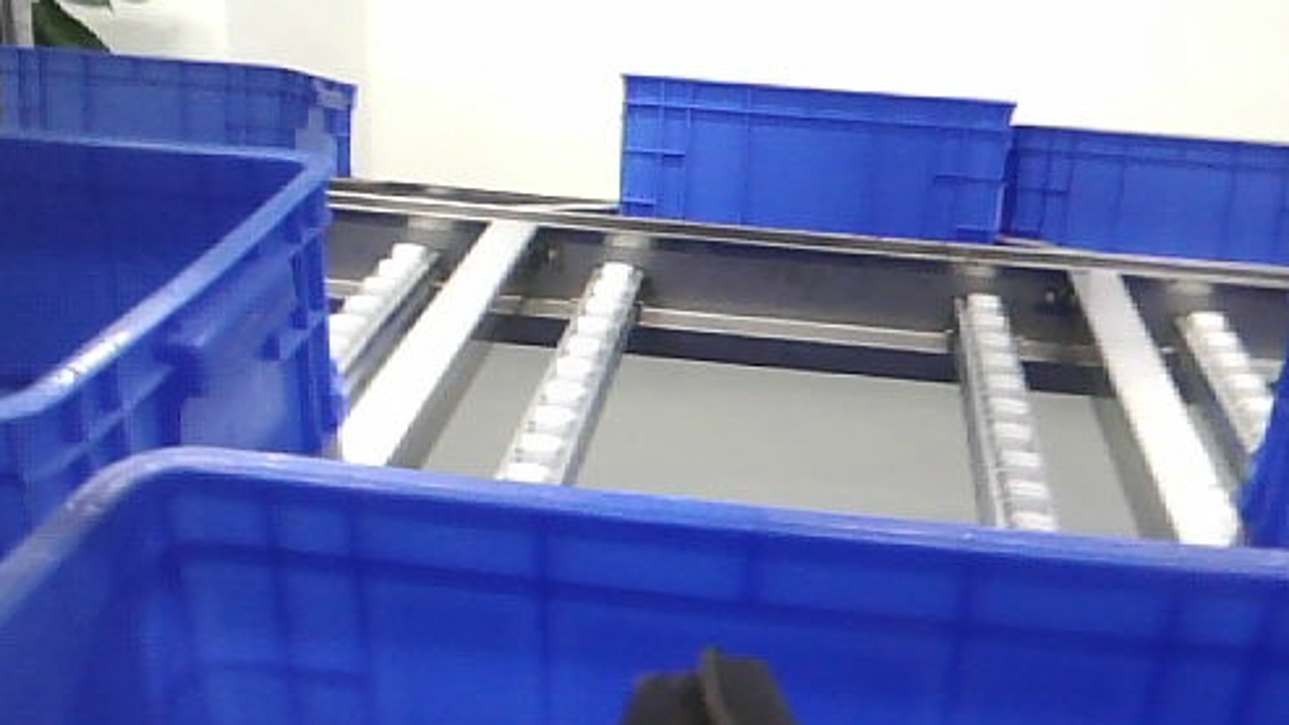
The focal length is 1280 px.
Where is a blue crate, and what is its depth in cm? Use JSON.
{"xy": [827, 160], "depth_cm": 128.6}
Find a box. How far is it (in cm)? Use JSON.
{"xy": [95, 304], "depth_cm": 74.6}
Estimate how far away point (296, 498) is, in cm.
41.4
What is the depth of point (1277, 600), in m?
0.389
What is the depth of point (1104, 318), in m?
0.914
